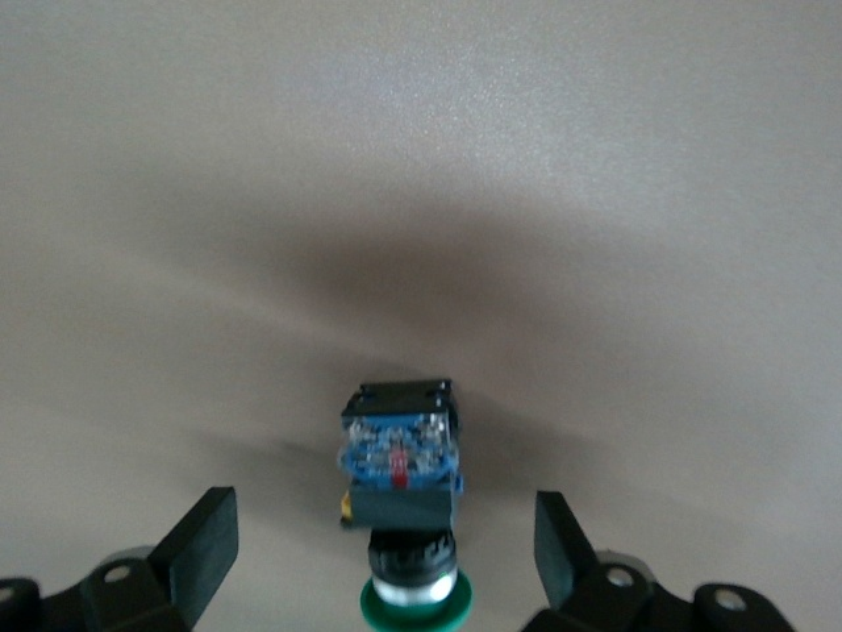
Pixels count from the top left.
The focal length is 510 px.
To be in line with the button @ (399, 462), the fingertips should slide 0.3 cm right.
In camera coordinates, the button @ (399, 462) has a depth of 15.1 cm.
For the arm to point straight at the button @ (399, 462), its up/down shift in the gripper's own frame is 1.8 cm up.
